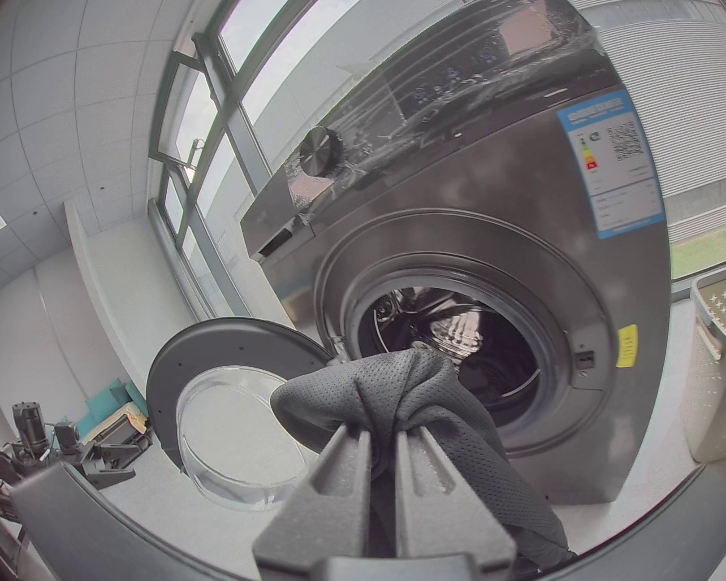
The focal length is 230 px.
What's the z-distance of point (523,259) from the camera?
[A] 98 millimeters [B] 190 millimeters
[B]
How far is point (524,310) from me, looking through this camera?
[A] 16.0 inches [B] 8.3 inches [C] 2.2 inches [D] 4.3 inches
[B]
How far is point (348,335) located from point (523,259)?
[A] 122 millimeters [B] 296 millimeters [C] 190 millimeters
[B]
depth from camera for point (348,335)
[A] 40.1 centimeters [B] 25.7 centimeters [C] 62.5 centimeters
[A]
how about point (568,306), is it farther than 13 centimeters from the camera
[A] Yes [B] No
[A]
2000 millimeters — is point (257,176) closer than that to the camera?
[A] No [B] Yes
[B]
